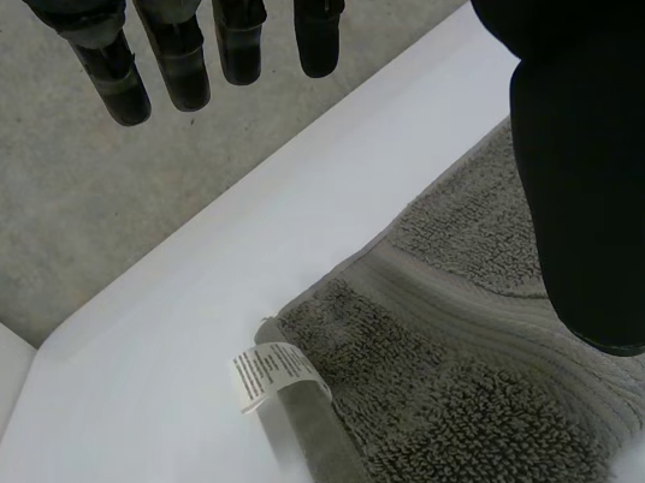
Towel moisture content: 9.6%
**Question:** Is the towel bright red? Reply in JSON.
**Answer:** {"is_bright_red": false, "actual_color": "grey"}

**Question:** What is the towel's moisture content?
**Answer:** The towel's moisture content is 9.6%.

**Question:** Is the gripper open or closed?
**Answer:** The gripper is open.

**Question:** Find the distance between the table at column 166, row 443 and the camera. Measure in m.
**Answer:** 0.299 meters.

**Question:** Estimate the camera's range to the point at column 45, row 141. Measure in m.
**Answer:** 0.587 meters.

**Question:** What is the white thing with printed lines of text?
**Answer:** It is a tag attached to the towel.

